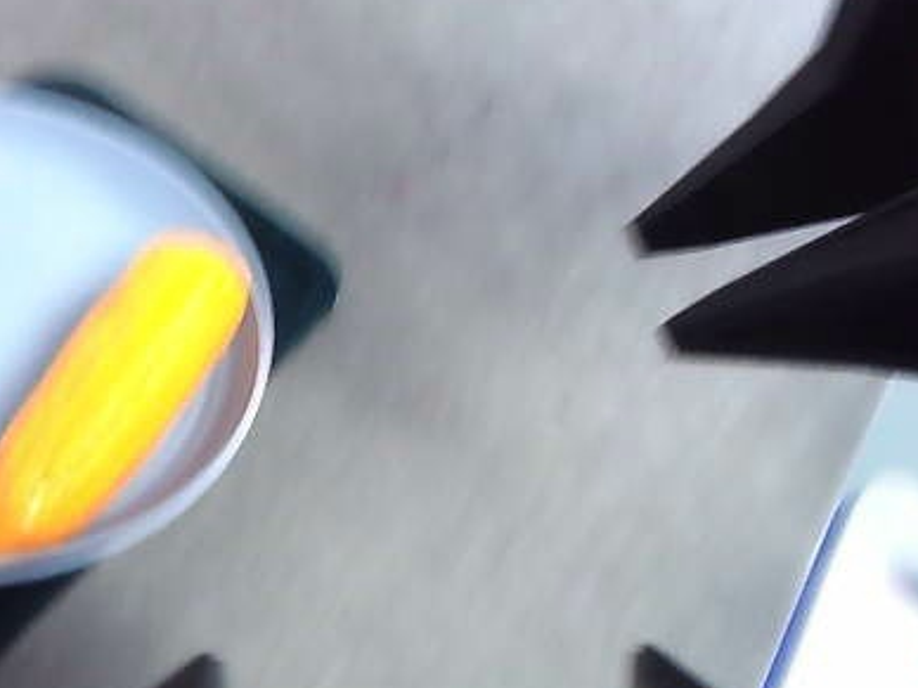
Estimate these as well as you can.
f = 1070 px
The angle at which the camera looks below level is 51 degrees.
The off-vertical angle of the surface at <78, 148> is 38 degrees.
